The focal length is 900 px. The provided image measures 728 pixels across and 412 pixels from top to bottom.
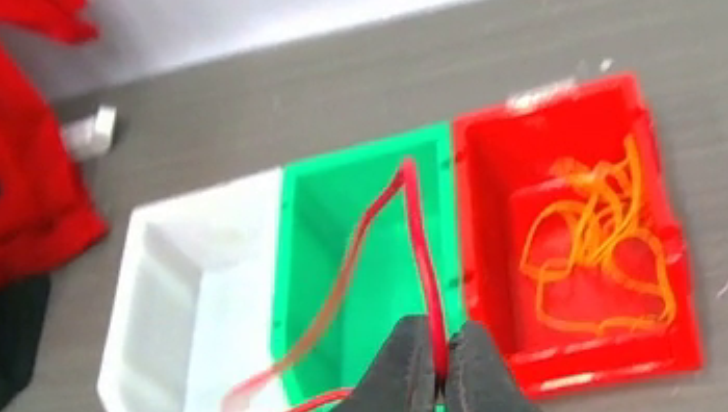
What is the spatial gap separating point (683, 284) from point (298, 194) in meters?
0.26

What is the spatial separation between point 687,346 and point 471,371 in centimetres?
39.4

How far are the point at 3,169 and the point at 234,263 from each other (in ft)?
0.84

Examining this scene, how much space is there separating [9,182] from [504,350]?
49.5 cm

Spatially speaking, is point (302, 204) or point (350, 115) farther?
point (350, 115)

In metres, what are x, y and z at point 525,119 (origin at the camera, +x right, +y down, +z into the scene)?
(0.104, -0.055, 0.568)

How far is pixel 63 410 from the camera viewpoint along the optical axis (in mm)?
690

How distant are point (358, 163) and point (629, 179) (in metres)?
0.18

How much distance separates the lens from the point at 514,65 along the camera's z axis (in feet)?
2.30

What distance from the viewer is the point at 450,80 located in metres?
0.72

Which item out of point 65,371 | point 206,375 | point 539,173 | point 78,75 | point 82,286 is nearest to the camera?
point 539,173

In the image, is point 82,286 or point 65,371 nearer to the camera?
point 65,371

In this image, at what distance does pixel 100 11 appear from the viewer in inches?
33.44

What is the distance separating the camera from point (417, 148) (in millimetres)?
591

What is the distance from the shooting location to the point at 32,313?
2.471 ft

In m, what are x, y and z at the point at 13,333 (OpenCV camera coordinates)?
(-0.275, 0.102, 0.740)

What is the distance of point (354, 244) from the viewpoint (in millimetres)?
646

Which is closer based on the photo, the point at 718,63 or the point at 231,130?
the point at 718,63

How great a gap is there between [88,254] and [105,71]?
8.64 inches

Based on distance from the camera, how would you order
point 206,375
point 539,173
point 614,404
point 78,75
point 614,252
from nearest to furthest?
point 614,404
point 614,252
point 539,173
point 206,375
point 78,75

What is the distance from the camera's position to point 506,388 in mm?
107

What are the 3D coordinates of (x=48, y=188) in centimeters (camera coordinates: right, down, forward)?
(-26.5, -1.4, 79.5)

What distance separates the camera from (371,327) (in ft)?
2.00
